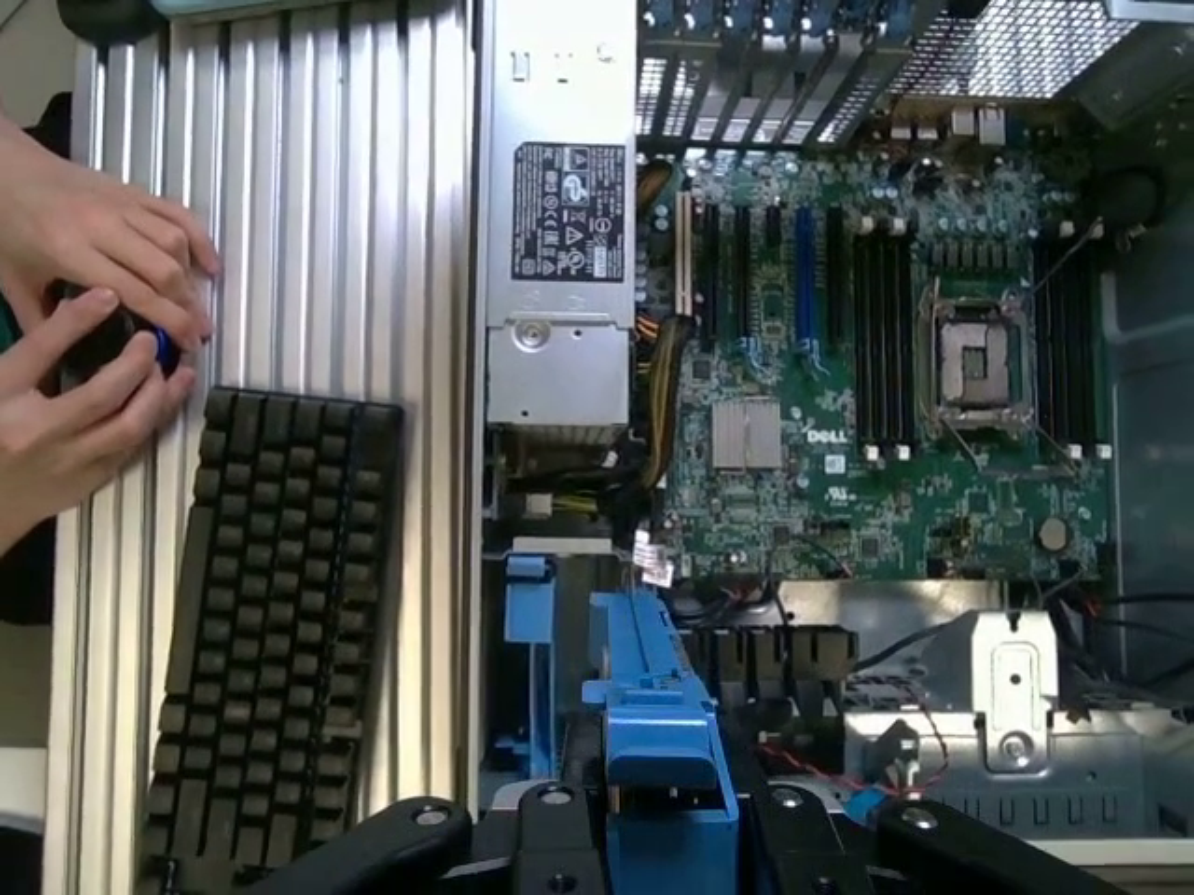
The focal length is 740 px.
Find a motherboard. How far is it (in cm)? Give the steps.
Position in the image: (892, 411)
Opposite edges: (874, 146), (874, 578)
Size in the image = 578 − 146 = 432 px
Real size ≈ 28.9 cm
Depth = focal length × real size ÷ size in the image = 740 × 28.9 ÷ 432 = 49.5 cm
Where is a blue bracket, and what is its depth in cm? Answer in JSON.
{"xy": [678, 847], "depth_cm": 9.8}
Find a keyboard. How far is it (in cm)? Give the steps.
Position in the image: (291, 521)
Opposite edges: (174, 637), (370, 665)
Size in the image = √((370 − 174)² + (665 − 637)²) = 198 px
Real size ≈ 12.1 cm
Depth = focal length × real size ÷ size in the image = 740 × 12.1 ÷ 198 = 45.2 cm
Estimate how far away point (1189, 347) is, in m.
0.43
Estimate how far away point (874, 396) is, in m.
0.48
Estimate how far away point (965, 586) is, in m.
0.49
